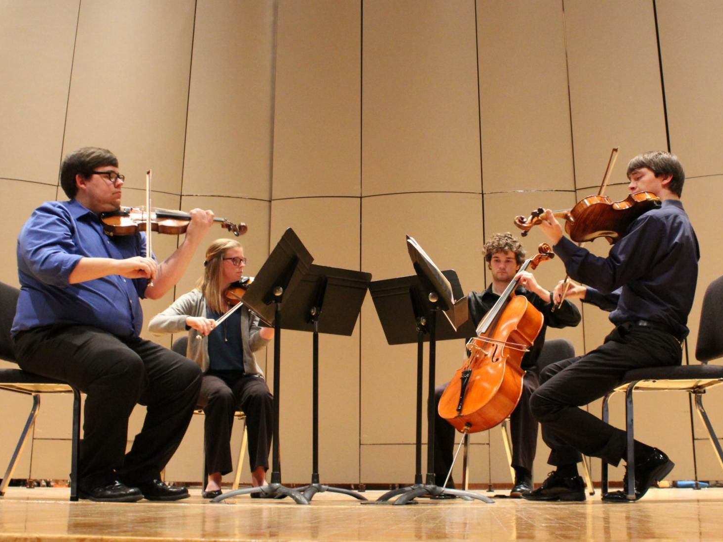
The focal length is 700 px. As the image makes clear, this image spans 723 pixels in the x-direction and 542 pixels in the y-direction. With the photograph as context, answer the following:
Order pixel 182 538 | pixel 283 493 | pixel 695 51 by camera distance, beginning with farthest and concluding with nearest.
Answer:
pixel 695 51
pixel 283 493
pixel 182 538

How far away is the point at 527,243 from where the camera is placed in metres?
4.27

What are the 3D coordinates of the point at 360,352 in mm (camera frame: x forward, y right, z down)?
(4313, -6, 502)

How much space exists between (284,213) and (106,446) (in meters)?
2.37

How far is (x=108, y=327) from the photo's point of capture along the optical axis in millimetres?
2534

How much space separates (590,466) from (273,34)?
138 inches

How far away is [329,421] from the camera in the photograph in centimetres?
425

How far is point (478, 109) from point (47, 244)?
294 centimetres

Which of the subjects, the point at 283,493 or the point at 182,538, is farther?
the point at 283,493

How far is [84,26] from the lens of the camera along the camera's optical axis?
458 centimetres

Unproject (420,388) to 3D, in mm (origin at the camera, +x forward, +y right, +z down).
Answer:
(2603, 221, 440)

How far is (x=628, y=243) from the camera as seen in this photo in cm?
254

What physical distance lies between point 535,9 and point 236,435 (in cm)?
336

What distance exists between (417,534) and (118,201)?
80.4 inches

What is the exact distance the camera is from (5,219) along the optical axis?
13.8 ft

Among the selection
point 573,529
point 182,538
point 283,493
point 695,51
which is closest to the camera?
point 182,538

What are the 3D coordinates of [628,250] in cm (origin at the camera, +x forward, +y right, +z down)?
(253, 97, -7)

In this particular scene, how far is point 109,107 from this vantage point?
4501 mm

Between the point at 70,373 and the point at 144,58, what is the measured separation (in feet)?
9.44

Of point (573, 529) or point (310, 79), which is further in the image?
point (310, 79)

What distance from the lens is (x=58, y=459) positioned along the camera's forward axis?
161 inches

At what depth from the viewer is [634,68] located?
4.33 meters

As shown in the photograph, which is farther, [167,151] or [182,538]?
[167,151]
